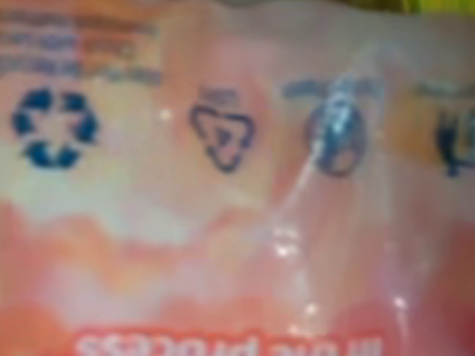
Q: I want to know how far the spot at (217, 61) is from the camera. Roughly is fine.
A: 49 millimeters
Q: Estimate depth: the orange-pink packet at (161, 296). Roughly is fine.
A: 46 millimeters
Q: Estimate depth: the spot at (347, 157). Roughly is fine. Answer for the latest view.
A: 50 millimeters
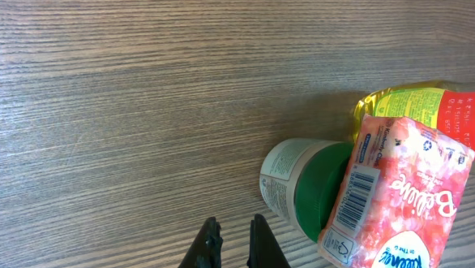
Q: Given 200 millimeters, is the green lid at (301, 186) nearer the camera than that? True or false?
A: True
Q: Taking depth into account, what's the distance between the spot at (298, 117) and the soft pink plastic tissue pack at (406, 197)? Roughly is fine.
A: 118 millimeters
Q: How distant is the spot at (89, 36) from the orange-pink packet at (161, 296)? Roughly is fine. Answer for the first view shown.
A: 17 millimeters
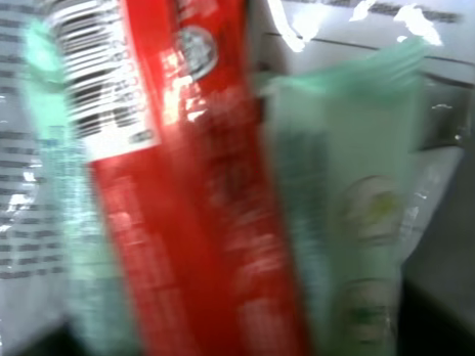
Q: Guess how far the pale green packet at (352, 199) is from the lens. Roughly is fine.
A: 67 millimeters
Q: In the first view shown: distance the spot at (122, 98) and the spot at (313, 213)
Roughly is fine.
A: 14 millimeters
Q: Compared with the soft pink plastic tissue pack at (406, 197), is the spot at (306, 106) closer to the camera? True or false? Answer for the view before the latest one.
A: False
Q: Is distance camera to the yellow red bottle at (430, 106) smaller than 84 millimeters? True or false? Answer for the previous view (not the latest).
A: False
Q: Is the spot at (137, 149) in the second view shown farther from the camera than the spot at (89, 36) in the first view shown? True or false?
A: True
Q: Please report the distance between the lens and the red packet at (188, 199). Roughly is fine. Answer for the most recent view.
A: 63 millimeters
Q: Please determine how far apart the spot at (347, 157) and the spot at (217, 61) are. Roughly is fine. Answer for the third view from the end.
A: 11 millimeters
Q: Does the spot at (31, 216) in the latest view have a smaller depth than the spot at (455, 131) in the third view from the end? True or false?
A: False
